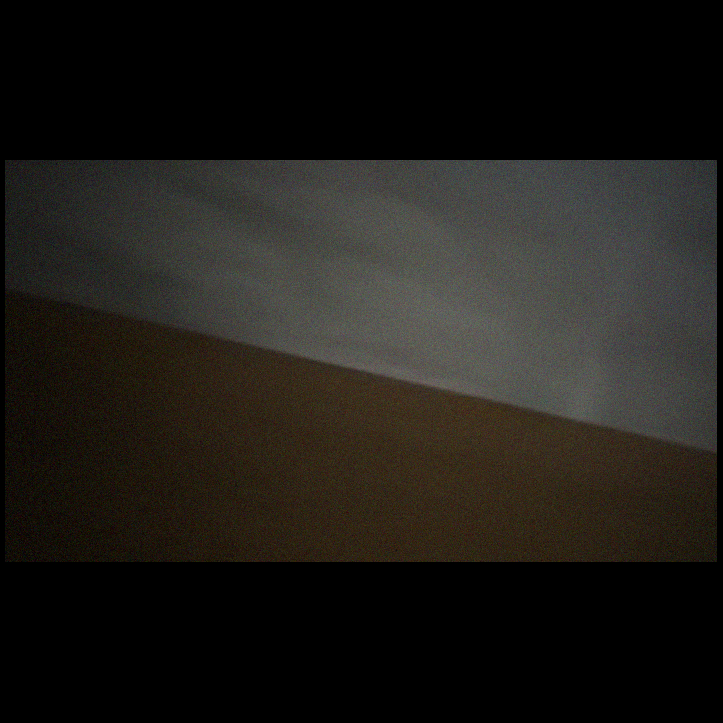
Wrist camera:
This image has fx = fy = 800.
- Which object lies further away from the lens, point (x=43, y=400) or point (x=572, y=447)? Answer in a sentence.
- It would be point (x=572, y=447).
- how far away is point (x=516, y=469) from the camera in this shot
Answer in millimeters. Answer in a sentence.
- It's about 574 mm away.
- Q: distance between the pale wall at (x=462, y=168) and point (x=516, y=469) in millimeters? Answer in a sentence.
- I'd say 219 mm.
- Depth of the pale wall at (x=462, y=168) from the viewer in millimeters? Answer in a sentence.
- It's 607 mm away.
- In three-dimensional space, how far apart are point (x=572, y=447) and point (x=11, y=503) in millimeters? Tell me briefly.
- Looks like 423 mm.
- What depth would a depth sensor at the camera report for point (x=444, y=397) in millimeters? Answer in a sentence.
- The depth is 655 mm.
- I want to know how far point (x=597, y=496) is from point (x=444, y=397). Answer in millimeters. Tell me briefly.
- approx 142 mm
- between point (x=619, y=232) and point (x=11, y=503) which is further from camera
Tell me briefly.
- Point (x=619, y=232), I'd say.
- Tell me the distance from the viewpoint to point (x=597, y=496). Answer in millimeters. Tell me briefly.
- 572 mm from the camera.
